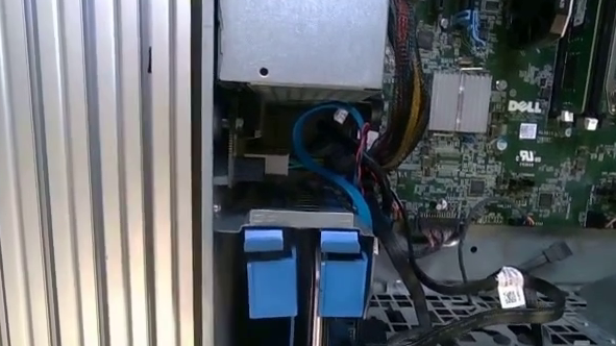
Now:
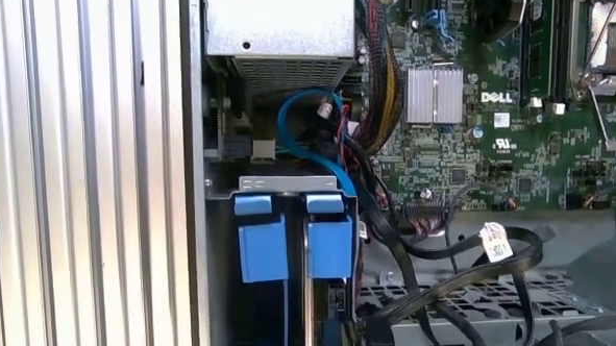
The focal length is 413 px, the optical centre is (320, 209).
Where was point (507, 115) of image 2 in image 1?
[534, 126]
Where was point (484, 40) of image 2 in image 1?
[518, 47]
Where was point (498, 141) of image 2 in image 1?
[522, 153]
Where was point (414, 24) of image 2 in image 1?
[443, 23]
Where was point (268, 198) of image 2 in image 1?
[280, 234]
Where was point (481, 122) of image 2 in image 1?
[505, 132]
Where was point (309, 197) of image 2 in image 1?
[323, 233]
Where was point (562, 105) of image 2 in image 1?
[594, 121]
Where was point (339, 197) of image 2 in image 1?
[355, 235]
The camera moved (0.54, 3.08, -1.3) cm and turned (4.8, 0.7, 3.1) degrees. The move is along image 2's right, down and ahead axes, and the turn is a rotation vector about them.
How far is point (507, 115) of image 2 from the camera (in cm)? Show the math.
Match in image 1: (534, 126)
Lens distortion: small
Without the rotation = (534, 126) rotated by (-4.8, -0.7, -3.1) degrees = (521, 151)
Disparity in y = 151 - 115 = 36 px
Pixels from centre = 151 - 209 = -58 px
Depth = (focal length * move down - pixels from centre * move ahead) / disparity = (413 * 3.08 - (-58) * (-1.3)) / 36 = (1272.04 - 75.4) / 36 = 1196.64 / 36 = 33.2 cm
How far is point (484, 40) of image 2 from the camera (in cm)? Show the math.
Match in image 1: (518, 47)
Lens distortion: small
Without the rotation = (518, 47) rotated by (-4.8, -0.7, -3.1) degrees = (498, 77)
Disparity in y = 77 - 40 = 37 px
Pixels from centre = 77 - 209 = -132 px
Depth = (focal length * move down - pixels from centre * move ahead) / disparity = (413 * 3.08 - (-132) * (-1.3)) / 37 = (1272.04 - 171.6) / 37 = 1100.44 / 37 = 29.7 cm
